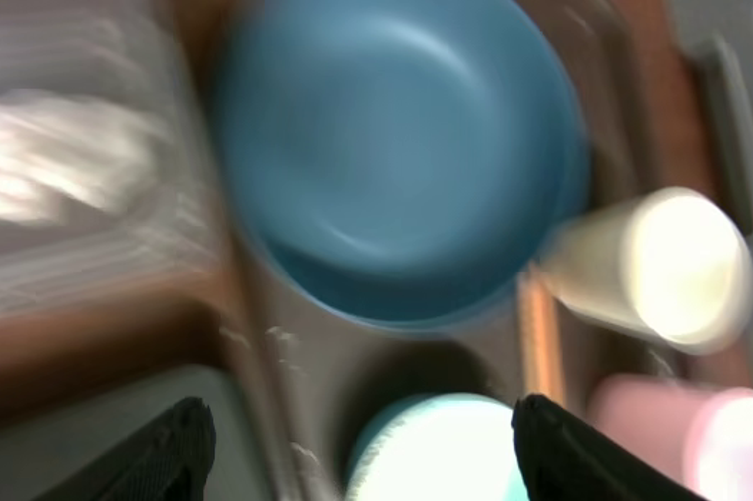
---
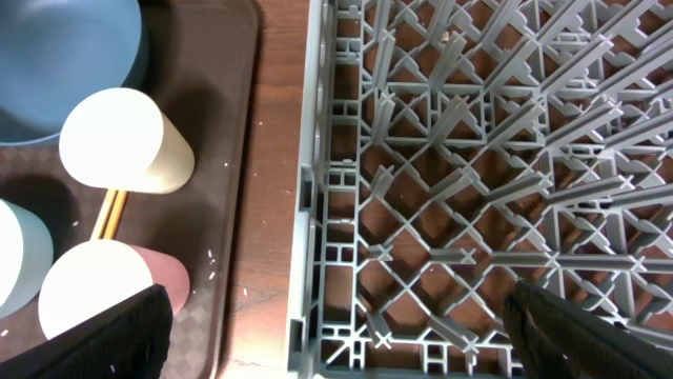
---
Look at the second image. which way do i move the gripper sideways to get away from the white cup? Right.
